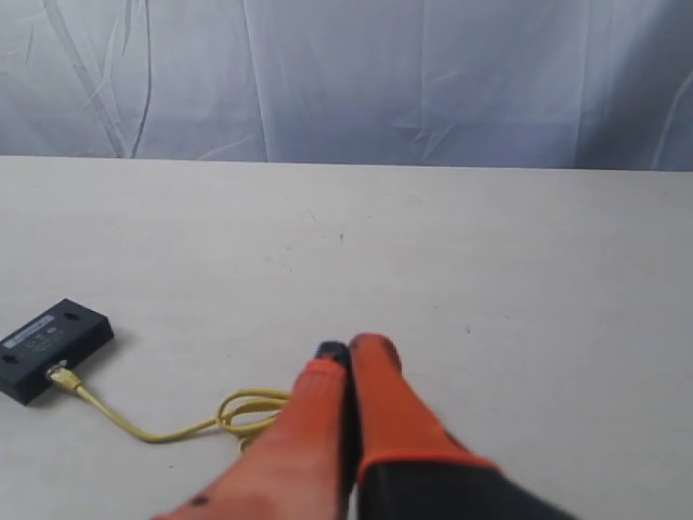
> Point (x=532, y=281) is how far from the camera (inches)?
About 19.8 in.
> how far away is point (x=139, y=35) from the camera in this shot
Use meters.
0.794 m or so.
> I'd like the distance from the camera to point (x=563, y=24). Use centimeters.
About 69.1 cm.
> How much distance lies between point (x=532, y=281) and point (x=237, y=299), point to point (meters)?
About 0.276 m, straight-line.
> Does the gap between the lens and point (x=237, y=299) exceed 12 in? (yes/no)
Yes.
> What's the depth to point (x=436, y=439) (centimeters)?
Its depth is about 7.6 cm.
